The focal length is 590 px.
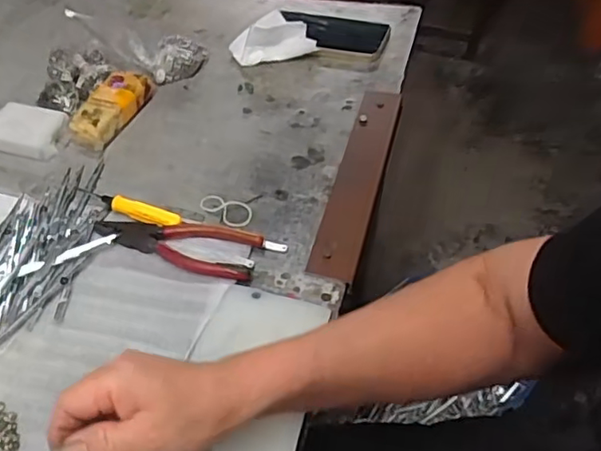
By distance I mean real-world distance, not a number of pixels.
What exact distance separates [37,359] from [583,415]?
35.3 centimetres

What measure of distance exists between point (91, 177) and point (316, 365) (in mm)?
326

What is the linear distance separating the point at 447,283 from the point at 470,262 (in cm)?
2.3

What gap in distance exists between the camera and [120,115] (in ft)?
1.98

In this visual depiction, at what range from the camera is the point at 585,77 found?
1.57 meters

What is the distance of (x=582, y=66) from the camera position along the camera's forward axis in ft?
5.18

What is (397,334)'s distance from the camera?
37.4cm

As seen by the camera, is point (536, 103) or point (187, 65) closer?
point (187, 65)

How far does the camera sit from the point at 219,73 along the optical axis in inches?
26.98

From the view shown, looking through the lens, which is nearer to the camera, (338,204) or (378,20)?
(338,204)

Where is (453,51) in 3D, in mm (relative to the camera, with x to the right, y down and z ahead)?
(398, -470, 1737)

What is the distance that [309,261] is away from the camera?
49.9cm

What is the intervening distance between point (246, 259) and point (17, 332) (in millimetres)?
195

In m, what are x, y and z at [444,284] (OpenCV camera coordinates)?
(0.085, 0.037, 0.388)

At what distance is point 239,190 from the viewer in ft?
1.83

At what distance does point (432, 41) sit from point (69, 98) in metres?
1.34

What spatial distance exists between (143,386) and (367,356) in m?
0.14

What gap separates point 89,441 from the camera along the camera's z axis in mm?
306

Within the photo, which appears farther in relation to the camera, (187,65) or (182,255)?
(187,65)

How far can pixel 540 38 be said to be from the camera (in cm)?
161.5

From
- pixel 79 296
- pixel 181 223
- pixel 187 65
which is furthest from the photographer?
pixel 187 65

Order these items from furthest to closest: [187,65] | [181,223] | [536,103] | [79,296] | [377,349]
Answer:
[536,103]
[187,65]
[181,223]
[79,296]
[377,349]

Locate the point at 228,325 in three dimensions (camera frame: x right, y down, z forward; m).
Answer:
(-0.056, 0.076, 0.443)
